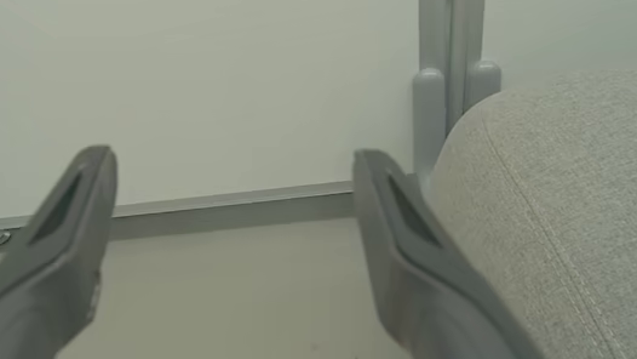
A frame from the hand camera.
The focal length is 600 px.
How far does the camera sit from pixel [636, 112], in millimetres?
428
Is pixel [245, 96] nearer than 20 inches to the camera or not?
no
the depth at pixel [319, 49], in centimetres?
74.3
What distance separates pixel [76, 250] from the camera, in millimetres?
83
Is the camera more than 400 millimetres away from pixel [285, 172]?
yes
